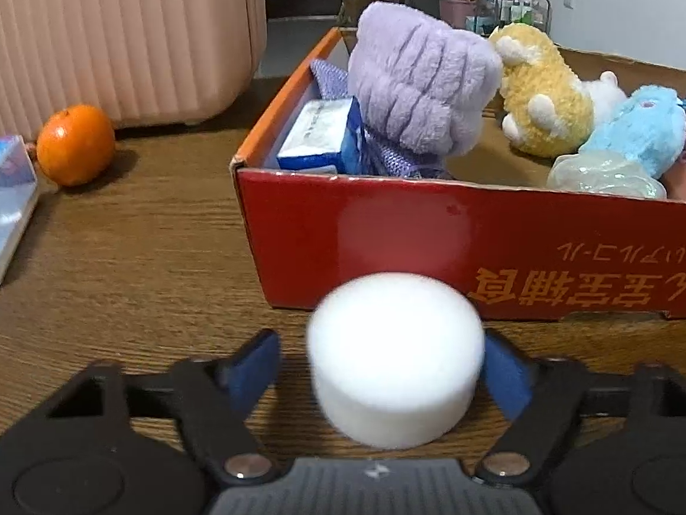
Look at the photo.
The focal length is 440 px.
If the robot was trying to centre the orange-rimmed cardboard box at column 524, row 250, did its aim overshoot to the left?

Yes.

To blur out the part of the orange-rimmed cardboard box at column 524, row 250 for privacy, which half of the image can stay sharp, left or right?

Left.

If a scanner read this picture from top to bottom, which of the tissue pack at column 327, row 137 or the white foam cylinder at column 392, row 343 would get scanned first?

The tissue pack.

